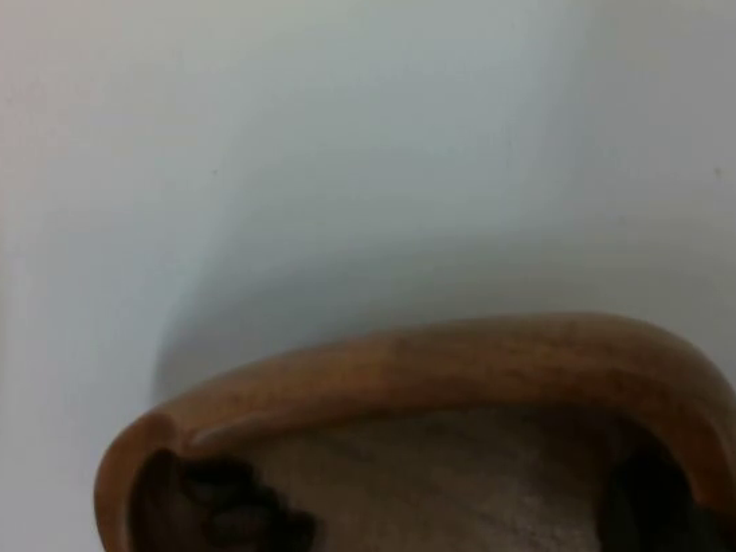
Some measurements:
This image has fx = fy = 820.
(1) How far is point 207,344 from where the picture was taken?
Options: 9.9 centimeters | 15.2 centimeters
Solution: 15.2 centimeters
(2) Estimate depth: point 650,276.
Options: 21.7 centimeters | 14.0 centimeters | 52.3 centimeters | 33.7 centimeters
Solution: 14.0 centimeters
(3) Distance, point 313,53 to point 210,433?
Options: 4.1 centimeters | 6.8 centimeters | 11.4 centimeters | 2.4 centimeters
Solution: 6.8 centimeters
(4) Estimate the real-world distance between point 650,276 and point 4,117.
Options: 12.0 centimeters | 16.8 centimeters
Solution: 12.0 centimeters
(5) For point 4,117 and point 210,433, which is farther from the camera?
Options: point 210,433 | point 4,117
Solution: point 4,117
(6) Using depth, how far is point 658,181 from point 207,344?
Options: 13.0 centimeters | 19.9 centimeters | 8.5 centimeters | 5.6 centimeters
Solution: 8.5 centimeters
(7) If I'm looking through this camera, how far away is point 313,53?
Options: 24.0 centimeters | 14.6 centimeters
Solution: 14.6 centimeters
